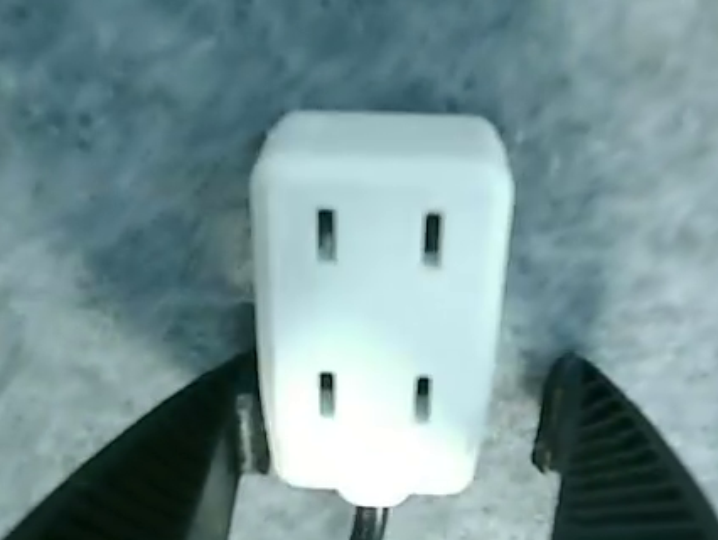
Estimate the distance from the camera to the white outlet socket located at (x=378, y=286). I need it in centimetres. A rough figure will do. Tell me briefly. Around 10 centimetres.
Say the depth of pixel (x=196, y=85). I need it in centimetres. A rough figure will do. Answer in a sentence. It's roughly 10 centimetres from the lens.
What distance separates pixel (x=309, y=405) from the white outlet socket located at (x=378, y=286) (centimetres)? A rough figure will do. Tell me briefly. Roughly 2 centimetres in a straight line.
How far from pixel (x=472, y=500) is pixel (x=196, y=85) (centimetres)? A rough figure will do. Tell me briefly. roughly 9 centimetres
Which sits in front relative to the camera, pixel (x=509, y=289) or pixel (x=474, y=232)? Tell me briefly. Pixel (x=474, y=232), I think.
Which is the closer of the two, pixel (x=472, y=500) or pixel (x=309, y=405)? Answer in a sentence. Pixel (x=309, y=405) is nearer the lens.
